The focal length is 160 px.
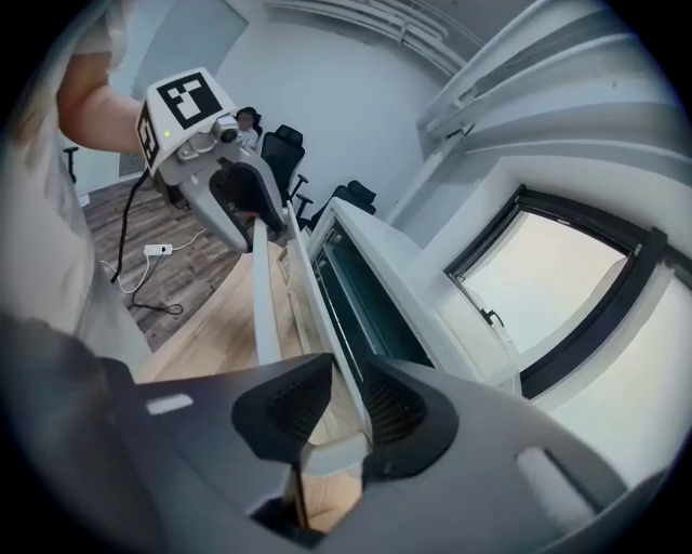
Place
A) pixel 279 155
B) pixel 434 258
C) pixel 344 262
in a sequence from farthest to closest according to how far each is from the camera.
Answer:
pixel 279 155
pixel 434 258
pixel 344 262

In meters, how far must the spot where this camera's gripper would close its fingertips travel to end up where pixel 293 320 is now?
0.294

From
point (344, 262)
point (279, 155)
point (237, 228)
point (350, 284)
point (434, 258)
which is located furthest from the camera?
point (279, 155)

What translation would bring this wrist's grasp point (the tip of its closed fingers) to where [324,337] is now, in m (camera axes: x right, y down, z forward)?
(-0.011, -0.006, 0.013)

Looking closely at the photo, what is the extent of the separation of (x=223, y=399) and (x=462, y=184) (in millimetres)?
1549

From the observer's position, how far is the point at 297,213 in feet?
4.851

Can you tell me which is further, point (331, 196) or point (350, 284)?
point (331, 196)

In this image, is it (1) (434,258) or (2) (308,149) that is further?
(2) (308,149)

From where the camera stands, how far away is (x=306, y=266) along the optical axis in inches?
5.85

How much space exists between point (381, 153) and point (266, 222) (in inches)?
79.10

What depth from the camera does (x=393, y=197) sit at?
1848mm

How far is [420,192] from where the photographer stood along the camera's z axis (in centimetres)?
148.7

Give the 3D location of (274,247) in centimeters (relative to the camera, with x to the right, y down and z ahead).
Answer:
(-25.5, -9.5, 52.4)

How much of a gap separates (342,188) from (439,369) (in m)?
1.913

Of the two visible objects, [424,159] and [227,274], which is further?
[424,159]

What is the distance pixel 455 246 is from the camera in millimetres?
1047

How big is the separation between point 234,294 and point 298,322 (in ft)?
0.529

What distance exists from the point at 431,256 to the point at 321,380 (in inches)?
47.85

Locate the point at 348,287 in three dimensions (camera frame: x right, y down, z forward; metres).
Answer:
(0.000, 0.019, 0.253)

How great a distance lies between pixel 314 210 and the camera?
6.515ft

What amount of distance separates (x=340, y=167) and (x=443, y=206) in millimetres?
1263

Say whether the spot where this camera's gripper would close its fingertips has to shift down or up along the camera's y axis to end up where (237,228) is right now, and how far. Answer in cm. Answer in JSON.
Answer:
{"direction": "up", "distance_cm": 10.0}

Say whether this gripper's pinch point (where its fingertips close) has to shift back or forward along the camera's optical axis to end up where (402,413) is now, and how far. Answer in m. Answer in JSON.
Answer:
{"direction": "back", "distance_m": 0.042}

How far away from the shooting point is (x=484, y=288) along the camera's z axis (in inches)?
33.68

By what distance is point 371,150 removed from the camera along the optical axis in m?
1.605

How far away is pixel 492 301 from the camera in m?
0.764

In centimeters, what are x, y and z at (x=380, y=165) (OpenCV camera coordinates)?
(36.3, -128.3, 167.7)
